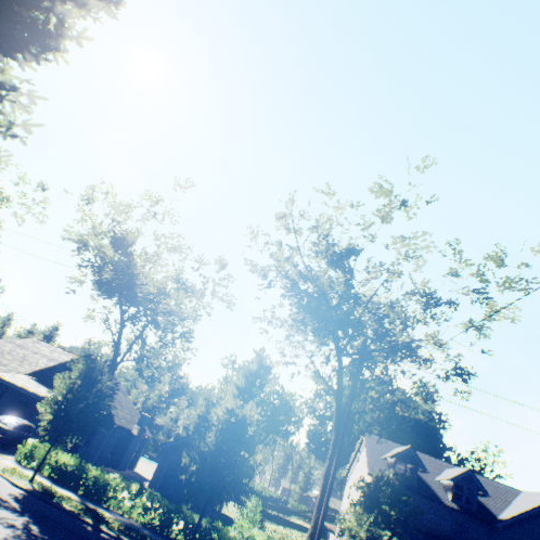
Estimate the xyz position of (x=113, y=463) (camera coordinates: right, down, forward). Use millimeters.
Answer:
(-14096, 17418, 29292)

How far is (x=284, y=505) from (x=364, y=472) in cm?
4648

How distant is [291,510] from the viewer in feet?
212

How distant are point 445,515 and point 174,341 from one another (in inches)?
1085

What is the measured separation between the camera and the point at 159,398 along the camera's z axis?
70.2 m

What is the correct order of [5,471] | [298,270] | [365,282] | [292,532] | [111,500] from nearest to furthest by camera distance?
[5,471]
[111,500]
[365,282]
[298,270]
[292,532]

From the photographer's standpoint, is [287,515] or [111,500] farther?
[287,515]

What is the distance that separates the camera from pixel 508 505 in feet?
104

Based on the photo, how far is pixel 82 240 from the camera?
807 inches

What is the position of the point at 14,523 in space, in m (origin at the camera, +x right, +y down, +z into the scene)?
(-8.39, 8.32, 10.39)

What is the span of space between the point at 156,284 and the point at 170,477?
16156 mm

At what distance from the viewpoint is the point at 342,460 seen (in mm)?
73996

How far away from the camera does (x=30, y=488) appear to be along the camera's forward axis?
46.1ft

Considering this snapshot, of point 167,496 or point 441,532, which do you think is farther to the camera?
point 441,532

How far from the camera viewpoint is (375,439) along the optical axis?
3603 cm

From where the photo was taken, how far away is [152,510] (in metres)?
17.2

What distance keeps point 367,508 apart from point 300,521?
46409mm

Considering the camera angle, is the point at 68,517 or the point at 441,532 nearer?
the point at 68,517

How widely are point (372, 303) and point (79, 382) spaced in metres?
17.7

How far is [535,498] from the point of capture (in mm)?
31313

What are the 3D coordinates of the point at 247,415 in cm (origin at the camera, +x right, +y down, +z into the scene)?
(-108, 681, 1570)

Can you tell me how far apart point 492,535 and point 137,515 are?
2903cm

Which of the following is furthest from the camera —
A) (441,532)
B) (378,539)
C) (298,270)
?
(441,532)
